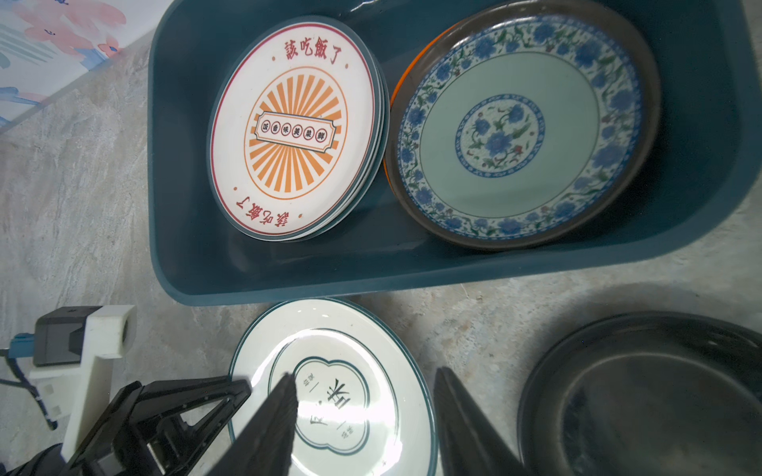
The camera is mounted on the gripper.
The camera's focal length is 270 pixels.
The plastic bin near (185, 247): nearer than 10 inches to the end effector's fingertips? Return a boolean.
true

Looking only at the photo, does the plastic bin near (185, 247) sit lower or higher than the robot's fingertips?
higher

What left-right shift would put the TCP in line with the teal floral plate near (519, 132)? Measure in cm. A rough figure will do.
10 centimeters right

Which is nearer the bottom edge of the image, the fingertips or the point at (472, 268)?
the fingertips

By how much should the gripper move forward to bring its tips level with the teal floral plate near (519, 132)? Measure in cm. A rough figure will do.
13 centimeters

